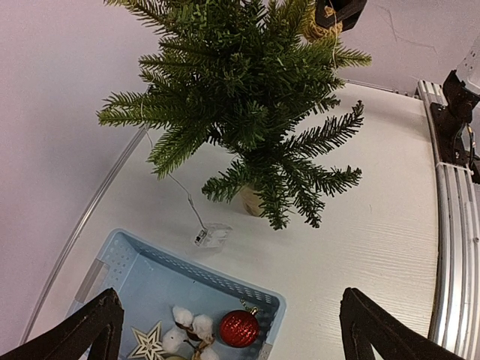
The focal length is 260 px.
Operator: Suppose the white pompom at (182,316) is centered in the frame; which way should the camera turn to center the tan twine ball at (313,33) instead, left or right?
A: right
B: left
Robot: A
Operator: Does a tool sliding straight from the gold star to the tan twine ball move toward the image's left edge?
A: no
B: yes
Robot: A
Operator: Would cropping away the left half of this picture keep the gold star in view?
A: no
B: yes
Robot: A
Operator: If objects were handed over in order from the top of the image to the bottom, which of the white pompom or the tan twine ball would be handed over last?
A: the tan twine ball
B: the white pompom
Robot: B
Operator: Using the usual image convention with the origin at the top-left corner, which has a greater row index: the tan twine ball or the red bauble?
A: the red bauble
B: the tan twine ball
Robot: A
